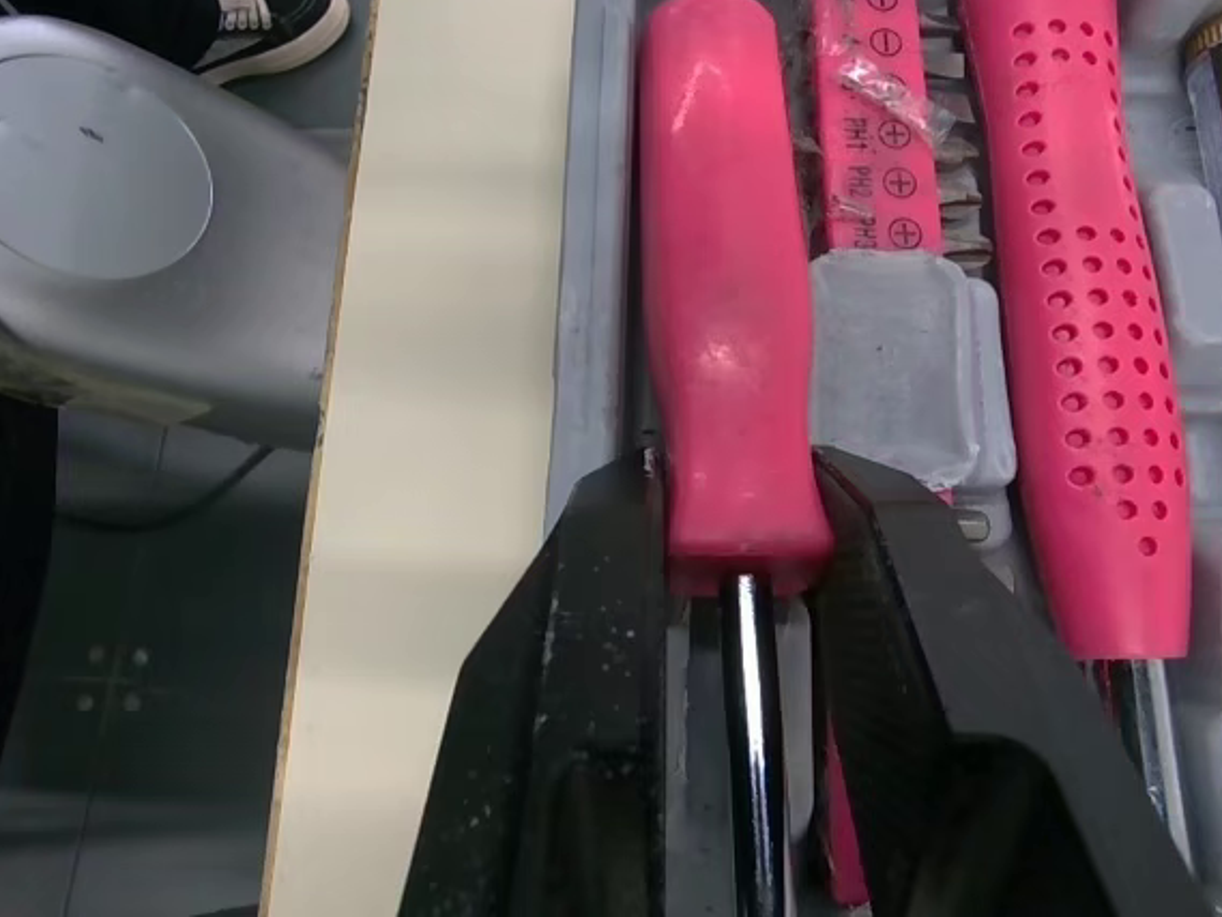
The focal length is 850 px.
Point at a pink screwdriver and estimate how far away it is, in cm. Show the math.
Position in the image: (722, 318)
Endpoints: (665, 458), (809, 445)
Apparent size = sqrt((809 - 665)**2 + (458 - 445)**2) = 145 px
Actual size ~ 1.6 cm
Depth = focal length * actual size / apparent size = 850 * 1.6 / 145 = 9.4 cm
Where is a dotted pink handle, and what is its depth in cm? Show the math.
Position in the image: (1055, 318)
Endpoints: (1004, 318), (1157, 298)
Apparent size = sqrt((1157 - 1004)**2 + (318 - 298)**2) = 154 px
Actual size ~ 2.0 cm
Depth = focal length * actual size / apparent size = 850 * 2.0 / 154 = 11.0 cm
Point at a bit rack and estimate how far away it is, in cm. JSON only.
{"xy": [877, 80], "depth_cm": 11.9}
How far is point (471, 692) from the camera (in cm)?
6.3
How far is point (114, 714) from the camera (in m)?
0.821
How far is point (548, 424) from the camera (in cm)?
12.6
